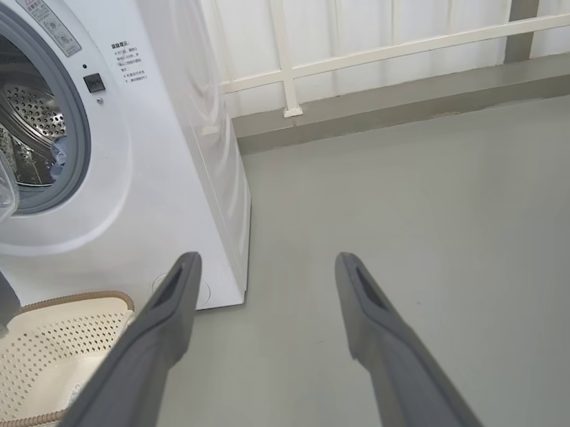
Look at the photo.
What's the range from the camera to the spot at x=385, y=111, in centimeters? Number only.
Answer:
117.4
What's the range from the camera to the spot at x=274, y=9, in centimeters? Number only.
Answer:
101.9
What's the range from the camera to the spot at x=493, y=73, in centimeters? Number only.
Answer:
123.0
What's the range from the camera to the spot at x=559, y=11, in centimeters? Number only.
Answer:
111.0
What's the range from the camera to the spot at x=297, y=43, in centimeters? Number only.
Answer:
111.4
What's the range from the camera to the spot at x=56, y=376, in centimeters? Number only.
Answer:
58.3
